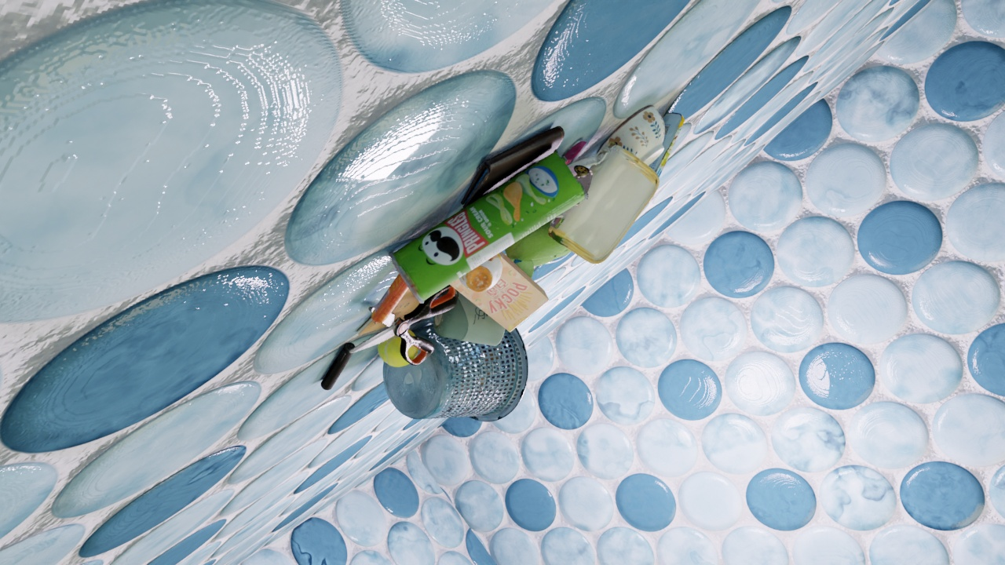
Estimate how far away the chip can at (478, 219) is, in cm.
85.2
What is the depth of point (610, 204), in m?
1.004
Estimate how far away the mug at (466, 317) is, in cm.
120.2
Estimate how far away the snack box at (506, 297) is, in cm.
109.6
